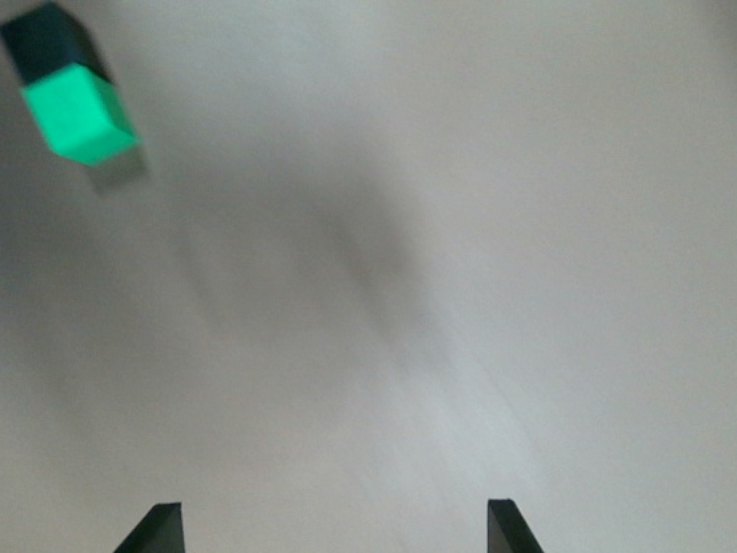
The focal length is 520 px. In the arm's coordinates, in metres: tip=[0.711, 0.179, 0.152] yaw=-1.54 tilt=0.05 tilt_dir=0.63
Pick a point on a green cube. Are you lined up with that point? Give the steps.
Green cube: pixel (83, 123)
Going straight down, the gripper lands at: (356, 399)
Gap right in the picture ≈ -0.142 m
Gap up in the picture ≈ 0.158 m
Picture right, in the arm's axes = (cos(yaw), sin(yaw)) = (cos(-1.54), sin(-1.54)) = (0.031, -1.000)
Picture up, in the arm's axes = (-sin(yaw), cos(yaw)) = (1.000, 0.031)
Move = gap right × picture right + gap up × picture up = -0.142 × (0.031, -1.000) + 0.158 × (1.000, 0.031) = (0.154, 0.147) m
New position = tip + move = (0.711, 0.179) + (0.154, 0.147) = (0.865, 0.326) m
Length of the move = √(0.154² + 0.147²) = 0.213 m
Lined up (within 0.02 m)? 0.213 ≥ 0.02, so no
